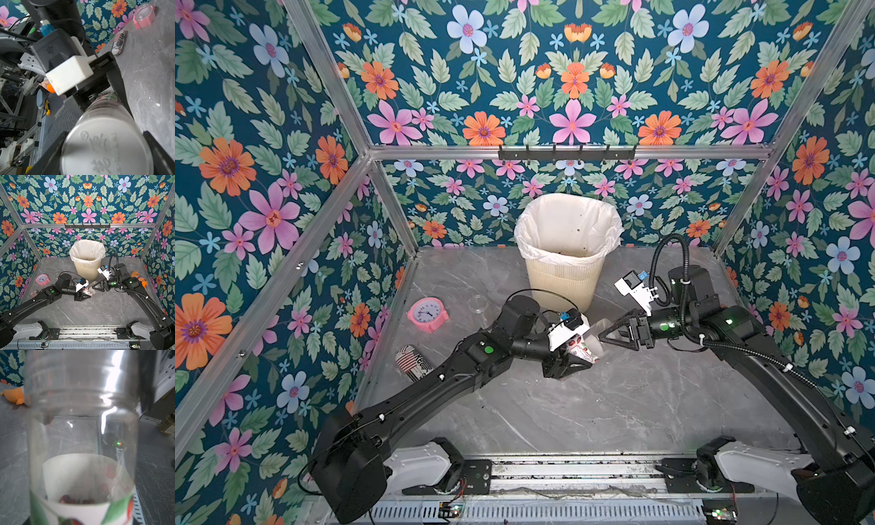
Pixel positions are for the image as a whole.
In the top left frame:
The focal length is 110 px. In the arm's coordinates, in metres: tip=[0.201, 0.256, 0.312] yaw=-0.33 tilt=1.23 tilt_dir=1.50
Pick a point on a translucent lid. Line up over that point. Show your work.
Translucent lid: at (105, 149)
Spot straight below the gripper: (102, 137)
Offset right in the image ~ 0.015 m
Offset up in the image ~ -0.011 m
Image right, in the arm's axes = (cos(yaw), sin(yaw)) = (cos(-0.33), sin(-0.33)) = (0.946, -0.324)
Image up, in the arm's axes = (-sin(yaw), cos(yaw)) = (0.324, 0.946)
Move = offset right * image right + offset up * image up = 0.015 * (0.946, -0.324) + (-0.011) * (0.324, 0.946) = (0.011, -0.015) m
New position = tip + move = (0.201, 0.256) + (0.011, -0.015) = (0.212, 0.241) m
Distance to move = sqrt(0.011**2 + (-0.015)**2) = 0.019 m
Lined up to begin with (within 0.02 m)? 0.019 < 0.02, so yes
